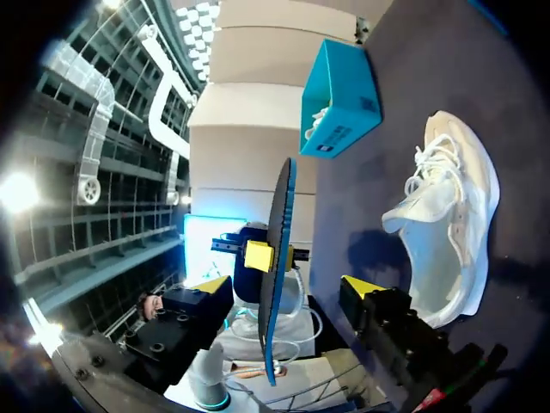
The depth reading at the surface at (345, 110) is 0.36 m.
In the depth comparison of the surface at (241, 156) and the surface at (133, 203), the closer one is the surface at (241, 156).
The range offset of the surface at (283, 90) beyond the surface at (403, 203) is 1.63 m.
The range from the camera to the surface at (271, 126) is 1.59 m.
